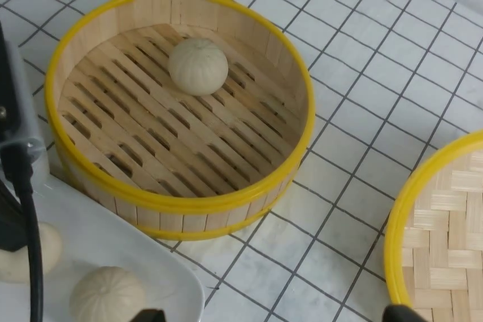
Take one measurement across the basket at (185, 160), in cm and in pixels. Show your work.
Actual size ≈ 20.9 cm
Edges: (49, 120), (313, 120)
Size in pixels = 313 - 49 = 264 px
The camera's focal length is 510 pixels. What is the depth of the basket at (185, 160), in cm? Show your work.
Depth = focal length × actual size / size in pixels = 510 × 20.9 / 264 = 40.4 cm
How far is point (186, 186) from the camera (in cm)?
42.6
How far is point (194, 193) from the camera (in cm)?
43.0
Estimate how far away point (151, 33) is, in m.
0.491
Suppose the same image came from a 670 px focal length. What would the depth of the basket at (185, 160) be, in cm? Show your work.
Depth = focal length × actual size / size in pixels = 670 × 20.9 / 264 = 53.0 cm
